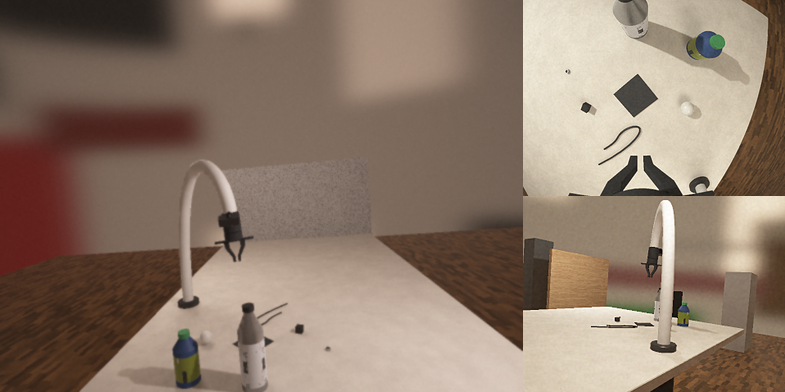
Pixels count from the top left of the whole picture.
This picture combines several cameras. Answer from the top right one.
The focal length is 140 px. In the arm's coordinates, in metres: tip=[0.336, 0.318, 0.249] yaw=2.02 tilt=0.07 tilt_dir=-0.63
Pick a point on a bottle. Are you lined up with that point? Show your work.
Bottle: pixel (631, 12)
Where the gripper would land: (644, 104)
Gap right in the picture ≈ -0.018 m
Gap up in the picture ≈ 0.198 m
Picture right, in the arm's axes = (cos(yaw), sin(yaw)) = (cos(2.02), sin(2.02)) = (-0.434, 0.901)
Picture up, in the arm's axes = (-sin(yaw), cos(yaw)) = (-0.901, -0.434)
Move = gap right * picture right + gap up * picture up = -0.018 * (-0.434, 0.901) + 0.198 * (-0.901, -0.434) = (-0.171, -0.102) m
Goal = tip + move = (0.336, 0.318) + (-0.171, -0.102) = (0.165, 0.216) m
Distance to move = sqrt((-0.171)^2 + (-0.102)^2) = 0.199 m
Lined up (within 0.02 m)? 0.199 >= 0.02, so no
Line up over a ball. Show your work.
Ball: pixel (687, 108)
Where the gripper would land: (644, 104)
Gap right in the picture ≈ 0.115 m
Gap up in the picture ≈ 0.000 m
Picture right, in the arm's axes = (cos(yaw), sin(yaw)) = (cos(2.02), sin(2.02)) = (-0.434, 0.901)
Picture up, in the arm's axes = (-sin(yaw), cos(yaw)) = (-0.901, -0.434)
Move = gap right * picture right + gap up * picture up = 0.115 * (-0.434, 0.901) + 0.000 * (-0.901, -0.434) = (-0.050, 0.104) m
Goal = tip + move = (0.336, 0.318) + (-0.050, 0.104) = (0.286, 0.422) m
Distance to move = sqrt((-0.050)^2 + 0.104^2) = 0.115 m
Lined up to begin with (within 0.02 m)? 0.115 >= 0.02, so no
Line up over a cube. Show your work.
Cube: pixel (585, 107)
Where the gripper would land: (644, 104)
Gap right in the picture ≈ -0.173 m
Gap up in the picture ≈ -0.003 m
Picture right, in the arm's axes = (cos(yaw), sin(yaw)) = (cos(2.02), sin(2.02)) = (-0.434, 0.901)
Picture up, in the arm's axes = (-sin(yaw), cos(yaw)) = (-0.901, -0.434)
Move = gap right * picture right + gap up * picture up = -0.173 * (-0.434, 0.901) + (-0.003) * (-0.901, -0.434) = (0.078, -0.155) m
Goal = tip + move = (0.336, 0.318) + (0.078, -0.155) = (0.414, 0.163) m
Distance to move = sqrt(0.078^2 + (-0.155)^2) = 0.174 m
Lined up to begin with (within 0.02 m)? 0.174 >= 0.02, so no
